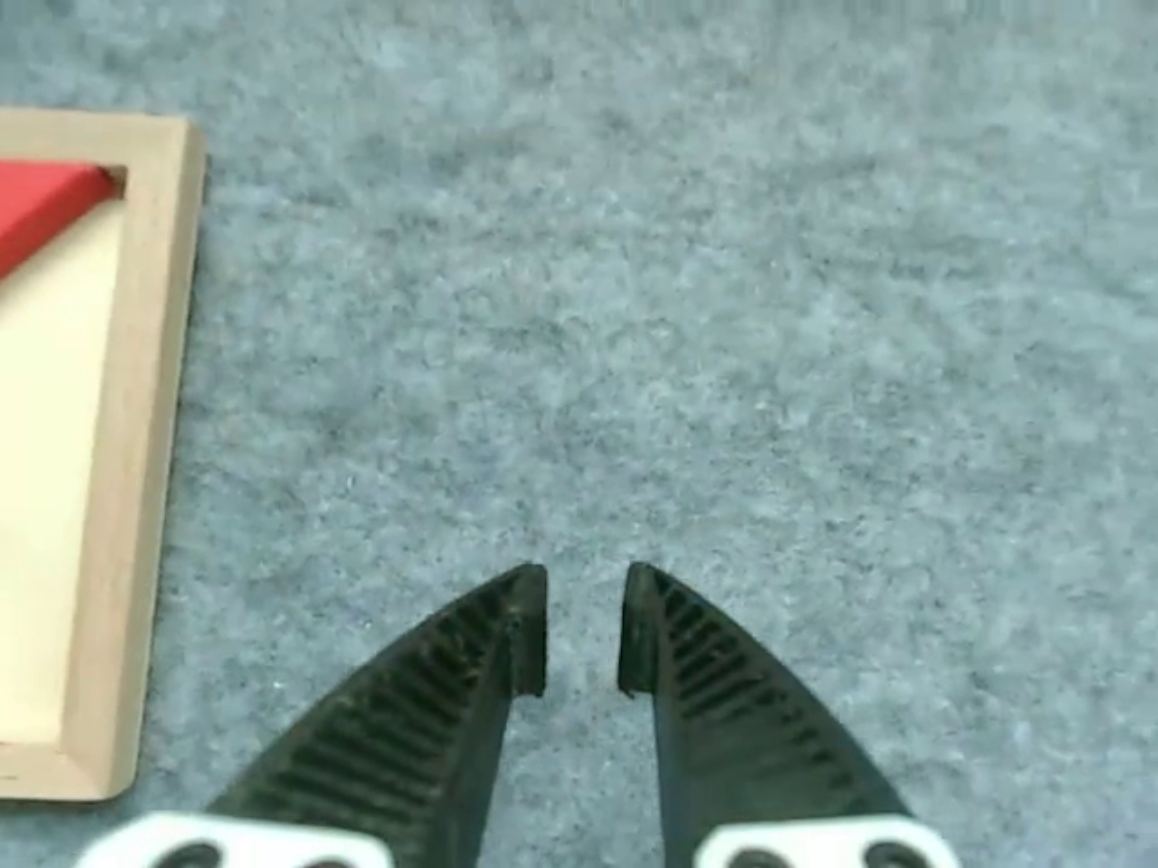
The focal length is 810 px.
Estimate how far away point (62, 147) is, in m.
0.15
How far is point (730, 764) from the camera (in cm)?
8.7
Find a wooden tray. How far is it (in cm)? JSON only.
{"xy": [94, 308], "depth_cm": 15.1}
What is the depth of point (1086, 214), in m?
0.16
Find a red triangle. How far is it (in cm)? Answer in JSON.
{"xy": [46, 198], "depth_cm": 14.7}
